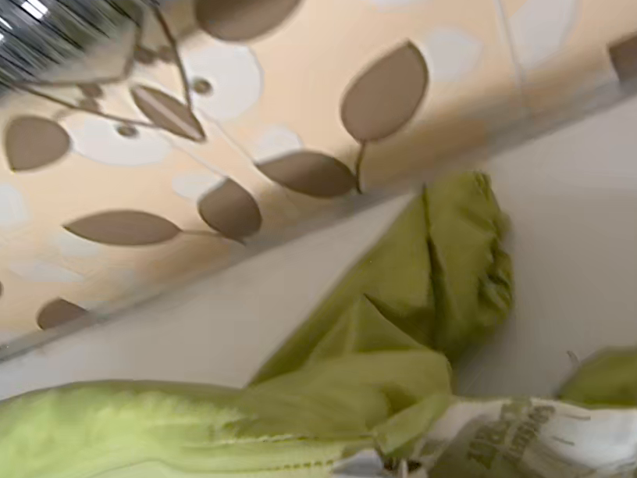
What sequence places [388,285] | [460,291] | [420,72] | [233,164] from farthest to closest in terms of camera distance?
[233,164]
[420,72]
[388,285]
[460,291]

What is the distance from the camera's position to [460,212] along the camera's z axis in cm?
39.2

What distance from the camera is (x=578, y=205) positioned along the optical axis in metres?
0.393

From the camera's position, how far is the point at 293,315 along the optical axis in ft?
1.732

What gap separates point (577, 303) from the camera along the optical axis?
36.3 cm

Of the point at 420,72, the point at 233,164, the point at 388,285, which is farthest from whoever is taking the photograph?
the point at 233,164

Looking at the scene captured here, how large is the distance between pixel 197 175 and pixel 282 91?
0.451ft

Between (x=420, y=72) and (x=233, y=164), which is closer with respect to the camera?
(x=420, y=72)

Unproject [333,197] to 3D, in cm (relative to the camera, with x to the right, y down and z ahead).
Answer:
(2.2, -4.3, 57.1)

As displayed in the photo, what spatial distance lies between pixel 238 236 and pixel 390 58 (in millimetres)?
289

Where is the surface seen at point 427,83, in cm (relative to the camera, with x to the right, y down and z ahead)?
(9.8, -12.8, 44.5)

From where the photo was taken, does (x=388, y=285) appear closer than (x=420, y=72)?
Yes

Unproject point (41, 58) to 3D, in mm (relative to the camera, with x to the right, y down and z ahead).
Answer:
(-108, -68, 230)

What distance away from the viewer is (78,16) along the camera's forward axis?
21.3 cm

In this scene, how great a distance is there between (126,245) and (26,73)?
0.427 meters

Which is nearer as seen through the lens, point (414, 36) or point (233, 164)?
point (414, 36)

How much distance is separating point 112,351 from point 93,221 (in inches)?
6.36

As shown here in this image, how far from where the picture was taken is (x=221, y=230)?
623mm

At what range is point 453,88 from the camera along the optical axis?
1.479 ft

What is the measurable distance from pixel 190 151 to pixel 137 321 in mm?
252

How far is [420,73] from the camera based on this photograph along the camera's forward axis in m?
0.437

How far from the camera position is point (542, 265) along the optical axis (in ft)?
1.283

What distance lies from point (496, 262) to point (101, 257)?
478mm
